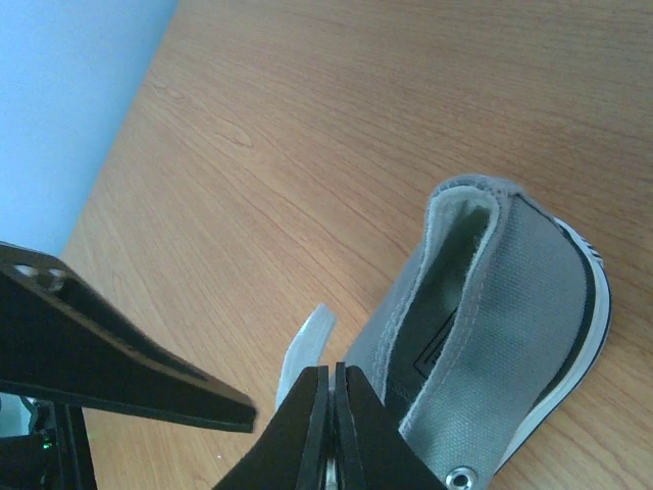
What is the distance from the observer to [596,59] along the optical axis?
156 millimetres

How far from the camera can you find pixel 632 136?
0.466 feet

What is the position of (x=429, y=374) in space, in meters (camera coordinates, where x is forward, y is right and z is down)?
(0.120, 0.031, 0.039)

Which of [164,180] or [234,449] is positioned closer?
[234,449]

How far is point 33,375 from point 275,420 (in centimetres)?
4.7

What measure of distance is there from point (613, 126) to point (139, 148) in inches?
18.86

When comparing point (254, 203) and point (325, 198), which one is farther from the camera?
point (254, 203)

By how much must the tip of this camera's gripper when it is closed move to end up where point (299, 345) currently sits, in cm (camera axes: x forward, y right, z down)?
(5.3, -1.1, 0.4)

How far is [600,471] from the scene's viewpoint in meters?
0.127

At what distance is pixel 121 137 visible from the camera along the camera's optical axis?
54.0 cm

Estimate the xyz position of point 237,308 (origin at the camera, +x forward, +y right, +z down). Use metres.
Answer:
(0.275, -0.062, 0.044)

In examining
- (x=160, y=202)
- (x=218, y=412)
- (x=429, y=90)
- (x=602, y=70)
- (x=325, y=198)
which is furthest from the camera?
(x=160, y=202)

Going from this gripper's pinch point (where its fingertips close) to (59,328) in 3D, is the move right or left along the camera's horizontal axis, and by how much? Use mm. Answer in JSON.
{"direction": "left", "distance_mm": 53}

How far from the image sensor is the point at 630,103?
14.5 cm

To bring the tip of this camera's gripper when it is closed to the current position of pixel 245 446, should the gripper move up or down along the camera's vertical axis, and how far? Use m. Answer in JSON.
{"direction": "down", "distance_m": 0.087}

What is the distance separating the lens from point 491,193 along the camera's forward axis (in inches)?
3.70

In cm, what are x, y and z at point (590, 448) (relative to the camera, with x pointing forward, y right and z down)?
(13.0, 8.7, 6.7)

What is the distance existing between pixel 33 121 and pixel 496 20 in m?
0.586

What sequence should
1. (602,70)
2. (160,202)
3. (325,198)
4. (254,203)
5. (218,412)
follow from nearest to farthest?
(218,412)
(602,70)
(325,198)
(254,203)
(160,202)

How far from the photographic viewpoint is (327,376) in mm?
86

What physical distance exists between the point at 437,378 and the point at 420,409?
0.036ft

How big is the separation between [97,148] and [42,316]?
23.79 inches

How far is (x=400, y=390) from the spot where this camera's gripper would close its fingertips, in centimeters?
3.5

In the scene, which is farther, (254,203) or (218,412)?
(254,203)

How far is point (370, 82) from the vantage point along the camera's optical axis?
0.238 m

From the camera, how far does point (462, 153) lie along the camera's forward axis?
0.611 feet

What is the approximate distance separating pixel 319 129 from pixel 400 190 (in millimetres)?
84
